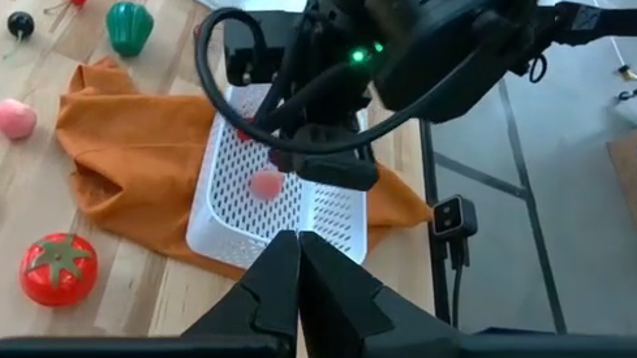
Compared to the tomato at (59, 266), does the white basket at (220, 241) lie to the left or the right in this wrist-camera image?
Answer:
right
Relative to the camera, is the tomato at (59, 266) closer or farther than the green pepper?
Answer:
closer
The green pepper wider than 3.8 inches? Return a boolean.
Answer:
false
